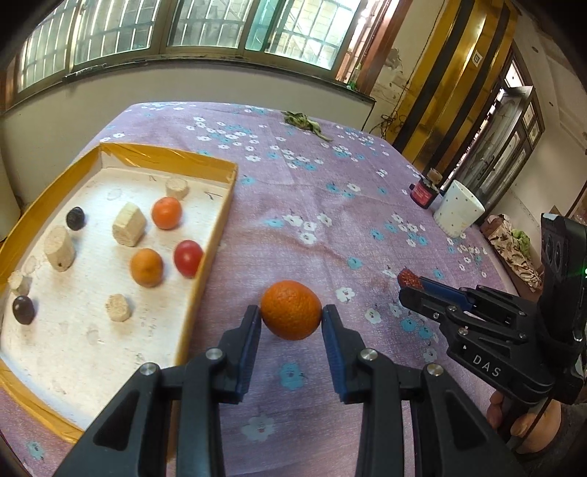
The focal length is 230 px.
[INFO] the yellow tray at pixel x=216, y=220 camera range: 19.2 centimeters.
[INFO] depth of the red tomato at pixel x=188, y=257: 17.7 centimeters.
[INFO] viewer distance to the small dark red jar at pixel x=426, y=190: 43.1 centimeters.
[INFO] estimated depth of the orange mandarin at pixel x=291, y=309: 11.1 centimeters.
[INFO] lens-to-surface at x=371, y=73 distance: 102.8 centimeters.
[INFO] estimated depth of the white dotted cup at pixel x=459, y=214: 37.7 centimeters.
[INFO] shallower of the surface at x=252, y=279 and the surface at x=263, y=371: The surface at x=263, y=371.
